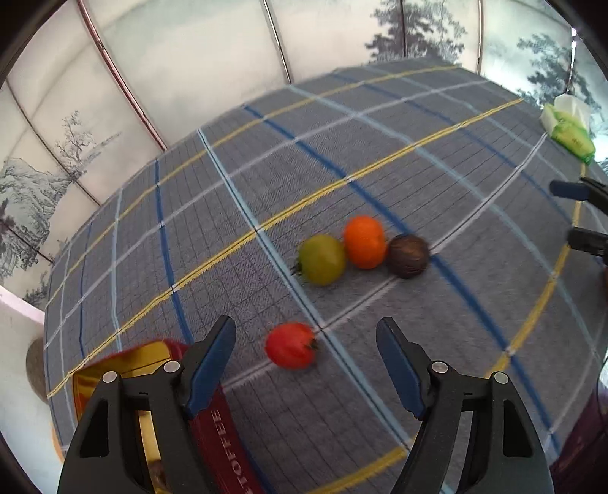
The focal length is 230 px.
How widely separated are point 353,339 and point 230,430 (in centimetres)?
11.3

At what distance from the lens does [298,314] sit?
0.171 metres

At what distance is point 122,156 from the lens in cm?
59.2

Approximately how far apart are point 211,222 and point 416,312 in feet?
0.708

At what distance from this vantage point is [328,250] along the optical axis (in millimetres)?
156

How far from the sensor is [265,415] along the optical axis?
0.138 m

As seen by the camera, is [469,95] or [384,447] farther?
[469,95]

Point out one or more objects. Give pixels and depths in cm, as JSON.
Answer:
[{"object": "tin", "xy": [212, 429], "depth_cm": 11.2}, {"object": "red tomato", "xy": [290, 350], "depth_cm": 13.4}]

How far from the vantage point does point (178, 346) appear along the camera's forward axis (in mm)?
131

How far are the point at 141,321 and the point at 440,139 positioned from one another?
0.415 m

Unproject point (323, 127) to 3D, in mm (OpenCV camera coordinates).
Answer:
(26, -178, 286)

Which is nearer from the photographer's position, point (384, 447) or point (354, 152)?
point (384, 447)

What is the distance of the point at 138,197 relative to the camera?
31.8cm

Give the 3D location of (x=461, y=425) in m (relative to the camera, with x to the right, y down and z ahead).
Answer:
(0.109, 0.117, 0.103)

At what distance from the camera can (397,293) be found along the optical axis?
0.162m

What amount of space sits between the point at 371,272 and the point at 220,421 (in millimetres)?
157

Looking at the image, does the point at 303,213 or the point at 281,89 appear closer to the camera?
the point at 303,213

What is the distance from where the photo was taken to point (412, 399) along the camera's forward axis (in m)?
0.061
